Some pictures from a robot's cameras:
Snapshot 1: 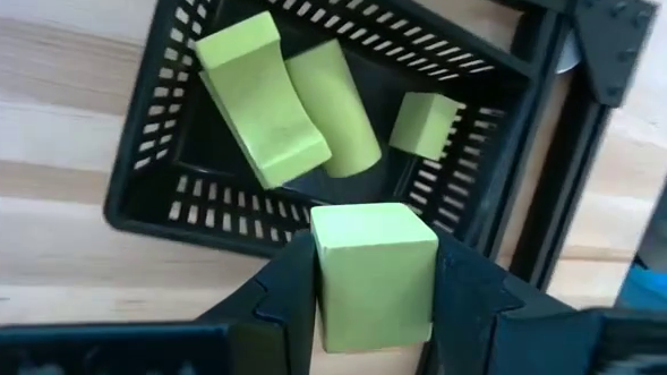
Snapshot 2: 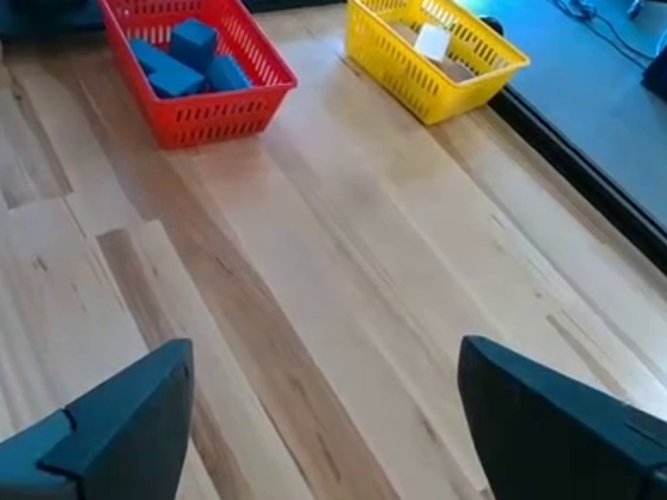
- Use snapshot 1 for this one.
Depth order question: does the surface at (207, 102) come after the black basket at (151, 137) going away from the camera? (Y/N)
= Y
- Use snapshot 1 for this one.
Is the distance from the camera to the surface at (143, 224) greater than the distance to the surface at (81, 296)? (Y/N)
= N
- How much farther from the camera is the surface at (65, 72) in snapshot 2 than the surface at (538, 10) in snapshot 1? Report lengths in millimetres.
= 234
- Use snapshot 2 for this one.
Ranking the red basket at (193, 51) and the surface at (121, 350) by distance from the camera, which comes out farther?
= red basket at (193, 51)
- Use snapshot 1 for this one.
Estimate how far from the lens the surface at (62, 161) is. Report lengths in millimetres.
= 166
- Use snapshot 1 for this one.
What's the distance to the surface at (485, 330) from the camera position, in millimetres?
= 64
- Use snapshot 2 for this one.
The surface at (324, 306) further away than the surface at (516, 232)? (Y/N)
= N
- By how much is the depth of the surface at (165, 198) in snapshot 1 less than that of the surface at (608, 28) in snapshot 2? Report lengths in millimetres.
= 2899
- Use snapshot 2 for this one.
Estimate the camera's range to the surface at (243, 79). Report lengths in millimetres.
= 447
